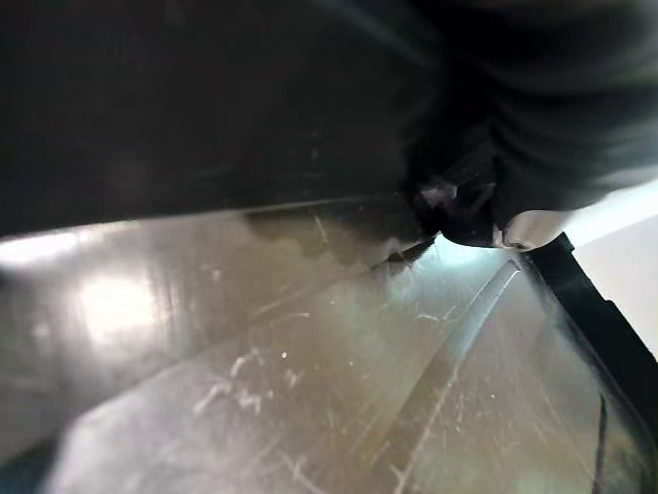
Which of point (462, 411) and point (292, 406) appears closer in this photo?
point (292, 406)

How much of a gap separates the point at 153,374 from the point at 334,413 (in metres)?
0.043

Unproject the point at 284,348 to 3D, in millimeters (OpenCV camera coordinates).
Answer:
(-13, 23, 77)

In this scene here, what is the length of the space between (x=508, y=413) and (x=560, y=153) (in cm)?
8.2

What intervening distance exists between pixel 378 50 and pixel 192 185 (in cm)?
5.0

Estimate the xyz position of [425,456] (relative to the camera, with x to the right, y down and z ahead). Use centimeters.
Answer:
(2.5, 5.7, 8.9)

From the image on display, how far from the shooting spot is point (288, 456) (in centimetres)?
6.7

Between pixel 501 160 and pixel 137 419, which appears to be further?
pixel 501 160

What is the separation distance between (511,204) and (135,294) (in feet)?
0.332

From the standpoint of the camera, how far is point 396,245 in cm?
10.6

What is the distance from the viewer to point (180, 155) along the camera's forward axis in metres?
0.063

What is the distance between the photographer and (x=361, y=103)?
0.254 ft

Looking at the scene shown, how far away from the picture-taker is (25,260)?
53 millimetres

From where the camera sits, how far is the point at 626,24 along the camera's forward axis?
0.046 m

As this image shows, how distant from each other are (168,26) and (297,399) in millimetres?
74

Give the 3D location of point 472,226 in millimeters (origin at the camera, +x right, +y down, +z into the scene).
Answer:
(44, -10, 101)

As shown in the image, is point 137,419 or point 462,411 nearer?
point 137,419

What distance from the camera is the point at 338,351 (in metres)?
0.088

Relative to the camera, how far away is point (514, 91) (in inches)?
2.58

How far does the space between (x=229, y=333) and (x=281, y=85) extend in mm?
54

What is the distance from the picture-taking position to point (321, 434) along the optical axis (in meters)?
0.074
